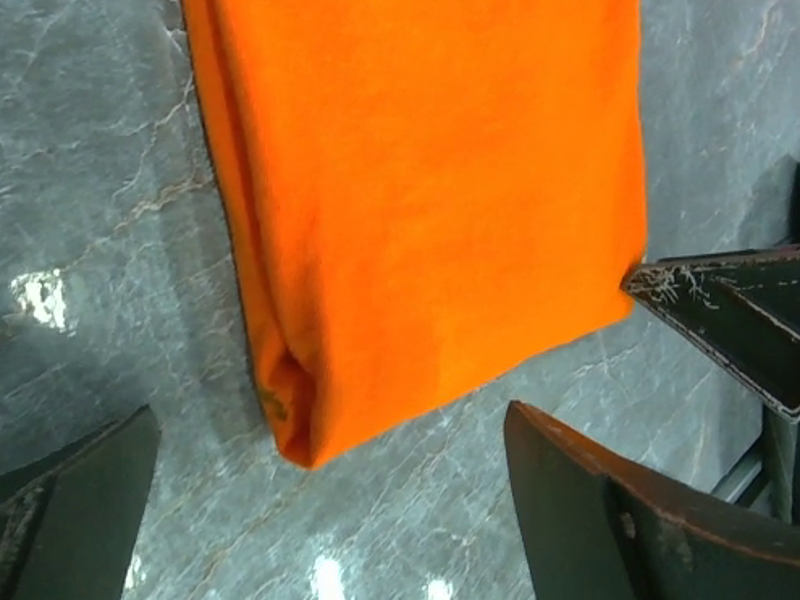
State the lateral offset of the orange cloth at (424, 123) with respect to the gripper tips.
For the fingers to line up with the orange cloth, the hand should shift 1.1 in right.
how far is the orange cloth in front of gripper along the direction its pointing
Depth-wise, along the approach, the orange cloth lies in front of the fingers by 3.1 in.
